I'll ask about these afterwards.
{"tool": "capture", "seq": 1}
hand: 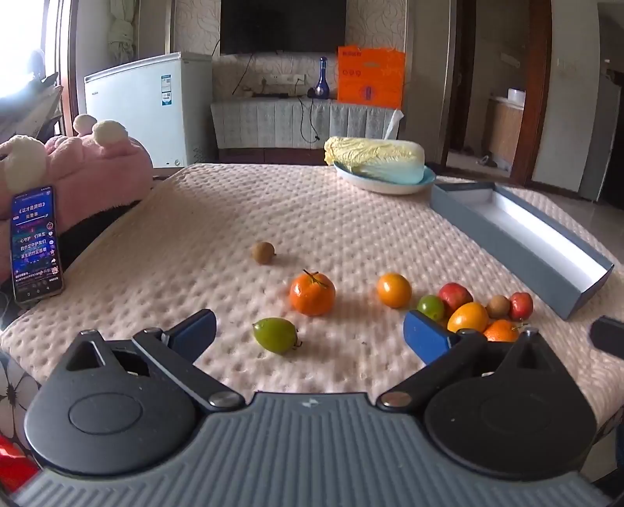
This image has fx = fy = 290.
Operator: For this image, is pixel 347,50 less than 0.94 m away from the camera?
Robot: Nope
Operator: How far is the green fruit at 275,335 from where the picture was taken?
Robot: Around 0.210 m.
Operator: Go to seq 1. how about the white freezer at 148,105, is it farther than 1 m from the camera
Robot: Yep
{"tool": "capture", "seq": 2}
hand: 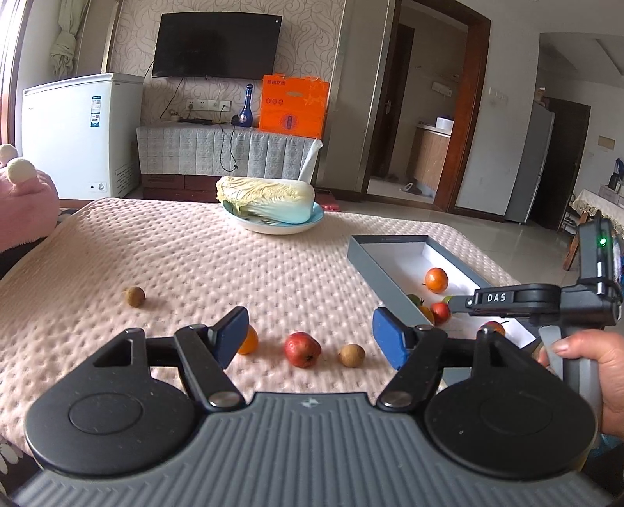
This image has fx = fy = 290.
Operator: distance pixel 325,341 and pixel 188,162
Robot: They're about 1.772 m apart.
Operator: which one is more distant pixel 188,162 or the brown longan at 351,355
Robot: Pixel 188,162 is further.
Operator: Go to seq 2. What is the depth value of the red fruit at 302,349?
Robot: 0.263 m or so.
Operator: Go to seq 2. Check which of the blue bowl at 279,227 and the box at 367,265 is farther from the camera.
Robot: The blue bowl, it's more distant.
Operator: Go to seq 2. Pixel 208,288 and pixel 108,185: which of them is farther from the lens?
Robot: Pixel 108,185 is further away.
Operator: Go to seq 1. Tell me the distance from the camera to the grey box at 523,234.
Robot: About 0.401 m.
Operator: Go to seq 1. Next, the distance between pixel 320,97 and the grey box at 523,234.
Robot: Just about 1.816 m.
